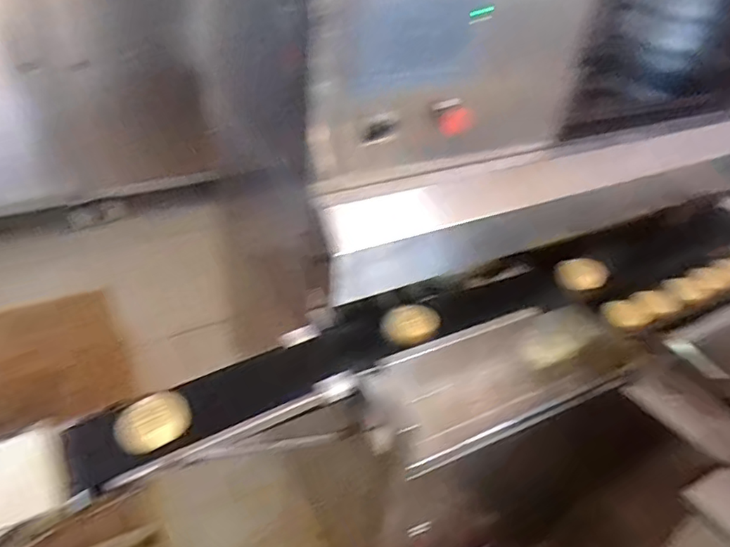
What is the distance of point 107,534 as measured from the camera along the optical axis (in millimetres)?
1250

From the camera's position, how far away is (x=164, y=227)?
2.363 metres

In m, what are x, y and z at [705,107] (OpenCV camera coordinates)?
(0.908, -0.441, 1.491)

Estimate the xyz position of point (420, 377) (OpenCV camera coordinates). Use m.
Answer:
(0.101, 0.191, 1.022)

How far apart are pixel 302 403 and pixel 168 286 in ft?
6.265

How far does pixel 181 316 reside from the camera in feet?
8.448

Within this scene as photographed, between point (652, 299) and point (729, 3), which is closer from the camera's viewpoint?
point (652, 299)

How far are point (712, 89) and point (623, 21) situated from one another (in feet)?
1.009

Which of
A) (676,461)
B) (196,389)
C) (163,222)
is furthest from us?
(163,222)

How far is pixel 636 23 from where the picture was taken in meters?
1.528

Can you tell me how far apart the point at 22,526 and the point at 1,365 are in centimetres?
170.7

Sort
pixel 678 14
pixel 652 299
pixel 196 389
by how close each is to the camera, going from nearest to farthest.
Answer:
pixel 196 389 < pixel 652 299 < pixel 678 14

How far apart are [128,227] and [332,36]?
2005mm

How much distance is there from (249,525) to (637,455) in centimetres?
93.7

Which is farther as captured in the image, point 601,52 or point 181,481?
point 601,52

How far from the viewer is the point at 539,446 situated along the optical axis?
1386 mm

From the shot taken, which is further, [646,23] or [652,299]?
[646,23]

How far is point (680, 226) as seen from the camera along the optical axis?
1.424 metres

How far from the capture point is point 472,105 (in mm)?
1103

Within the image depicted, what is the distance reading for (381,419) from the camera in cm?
84.2

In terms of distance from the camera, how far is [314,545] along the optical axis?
1.347 metres

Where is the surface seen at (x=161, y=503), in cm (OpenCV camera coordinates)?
(-47.6, 53.7, 130.8)

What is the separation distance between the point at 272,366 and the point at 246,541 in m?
0.679
